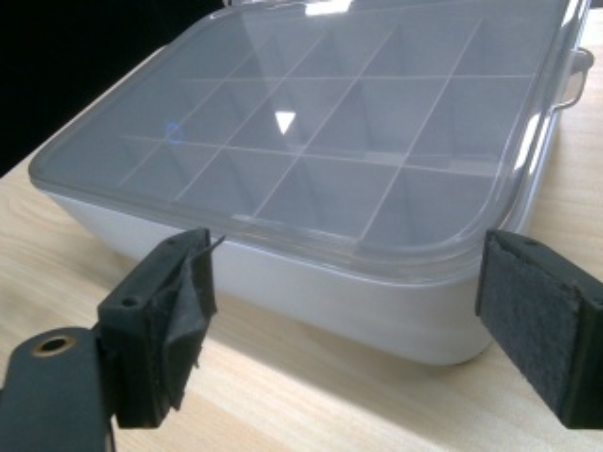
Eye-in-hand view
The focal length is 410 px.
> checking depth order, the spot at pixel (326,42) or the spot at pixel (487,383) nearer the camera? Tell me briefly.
The spot at pixel (487,383) sits closer.
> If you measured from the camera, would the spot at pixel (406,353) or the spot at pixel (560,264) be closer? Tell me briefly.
I'd say the spot at pixel (560,264).
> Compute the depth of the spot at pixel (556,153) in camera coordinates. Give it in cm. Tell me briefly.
Roughly 25.5 centimetres.
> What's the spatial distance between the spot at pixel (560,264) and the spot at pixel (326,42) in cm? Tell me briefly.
My estimate is 26.6 centimetres.
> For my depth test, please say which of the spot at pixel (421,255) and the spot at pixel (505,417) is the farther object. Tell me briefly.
The spot at pixel (505,417) is further.
